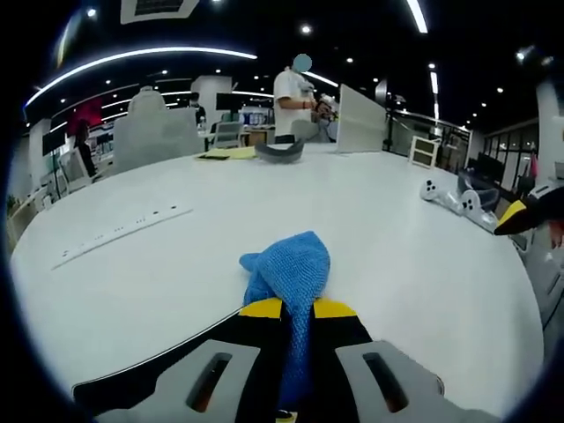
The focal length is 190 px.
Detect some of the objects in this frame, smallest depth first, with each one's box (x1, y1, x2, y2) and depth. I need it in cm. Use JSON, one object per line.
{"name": "white game controller", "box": [419, 179, 464, 215], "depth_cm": 35.9}
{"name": "office chair", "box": [114, 108, 204, 173], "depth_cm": 59.5}
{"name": "yellow paper", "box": [197, 146, 256, 160], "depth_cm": 72.3}
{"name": "office chair", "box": [291, 120, 330, 143], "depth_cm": 133.6}
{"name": "office chair", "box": [212, 122, 243, 148], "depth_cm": 272.7}
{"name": "black computer monitor", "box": [216, 93, 244, 113], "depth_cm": 326.6}
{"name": "office chair", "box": [221, 112, 240, 122], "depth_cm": 340.8}

